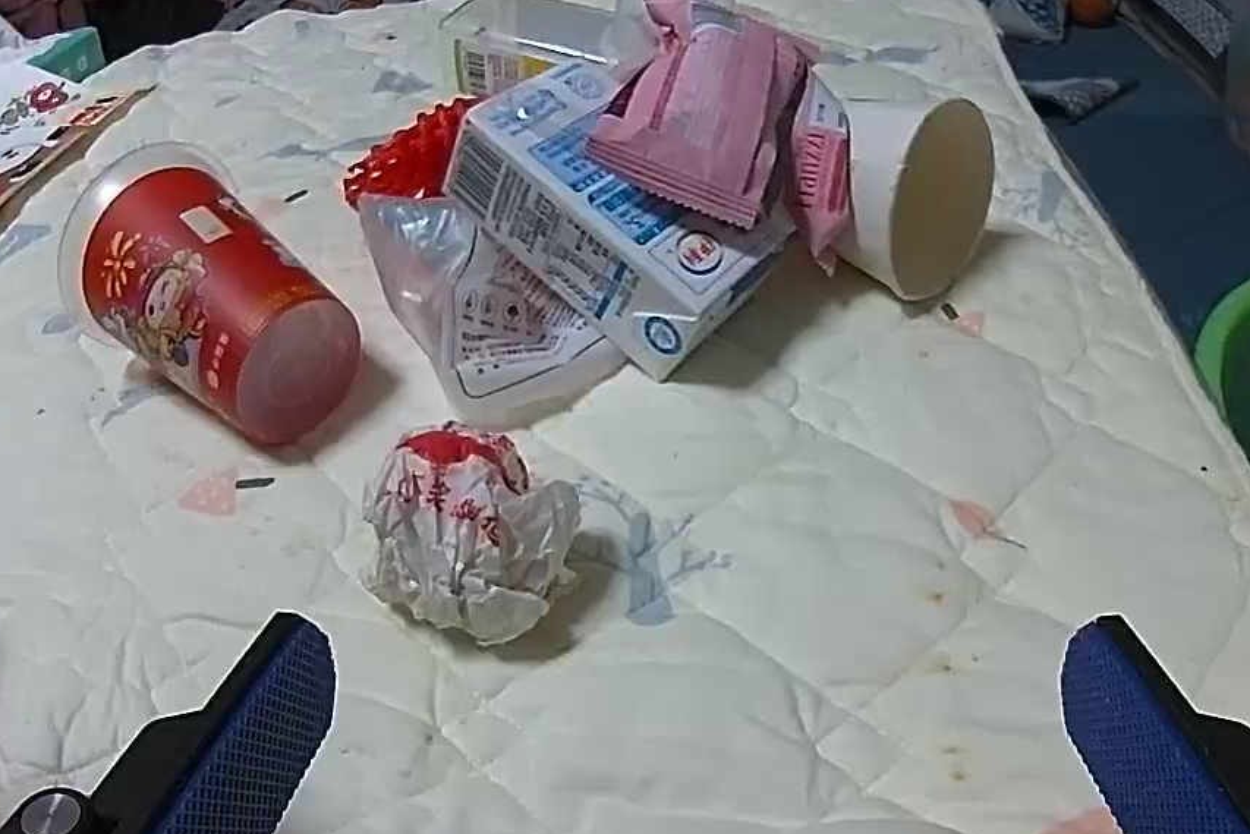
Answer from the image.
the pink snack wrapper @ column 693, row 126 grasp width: 5.3 centimeters
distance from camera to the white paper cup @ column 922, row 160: 30.2 centimeters
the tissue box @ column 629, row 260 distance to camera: 28.0 centimeters
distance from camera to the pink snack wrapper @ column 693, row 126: 28.6 centimeters
